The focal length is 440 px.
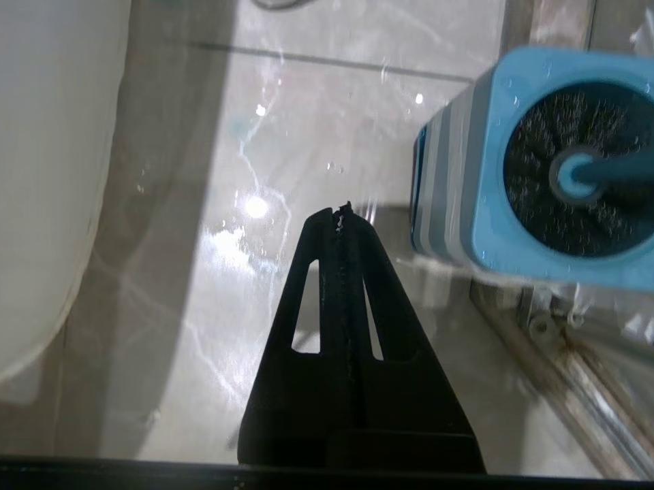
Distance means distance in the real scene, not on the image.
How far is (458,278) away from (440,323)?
0.043 meters

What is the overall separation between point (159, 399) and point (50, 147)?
0.707ft

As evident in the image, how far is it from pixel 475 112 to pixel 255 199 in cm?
18.8

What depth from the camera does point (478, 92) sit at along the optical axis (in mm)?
220

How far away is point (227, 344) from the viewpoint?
0.360 m

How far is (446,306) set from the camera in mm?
388

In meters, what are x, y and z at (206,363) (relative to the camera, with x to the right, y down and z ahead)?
(-0.100, 0.099, 0.360)

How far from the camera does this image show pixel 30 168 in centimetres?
26.5

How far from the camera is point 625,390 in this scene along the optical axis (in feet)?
1.123

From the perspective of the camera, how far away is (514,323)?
0.368 m

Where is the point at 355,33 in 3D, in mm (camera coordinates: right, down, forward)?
(22, -166, 346)

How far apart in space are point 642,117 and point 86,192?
347mm

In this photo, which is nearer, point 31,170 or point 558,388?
point 31,170

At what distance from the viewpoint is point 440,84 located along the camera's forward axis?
1.176ft

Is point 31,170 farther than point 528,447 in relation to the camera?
No

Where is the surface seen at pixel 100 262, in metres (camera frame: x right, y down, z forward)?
(-0.186, 0.014, 0.348)

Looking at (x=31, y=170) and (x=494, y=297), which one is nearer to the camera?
(x=31, y=170)

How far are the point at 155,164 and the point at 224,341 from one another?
0.510ft

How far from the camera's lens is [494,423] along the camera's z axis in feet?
1.314

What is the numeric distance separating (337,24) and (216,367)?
29.3 cm

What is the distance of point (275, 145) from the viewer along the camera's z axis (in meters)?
0.349
